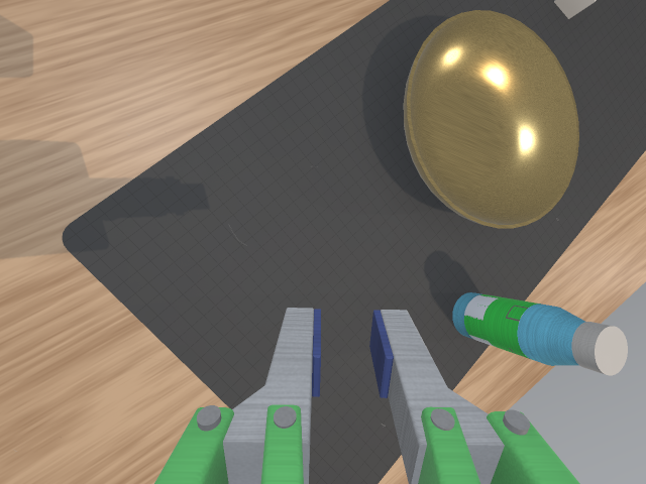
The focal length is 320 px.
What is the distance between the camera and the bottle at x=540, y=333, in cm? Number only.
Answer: 21.8
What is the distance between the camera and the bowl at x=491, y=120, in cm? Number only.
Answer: 31.3
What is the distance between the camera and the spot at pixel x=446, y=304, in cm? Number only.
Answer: 29.7
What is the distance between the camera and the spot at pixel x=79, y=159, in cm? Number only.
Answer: 21.2
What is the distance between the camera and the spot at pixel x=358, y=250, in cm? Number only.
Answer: 27.1
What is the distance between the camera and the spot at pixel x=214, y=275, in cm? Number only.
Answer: 23.5
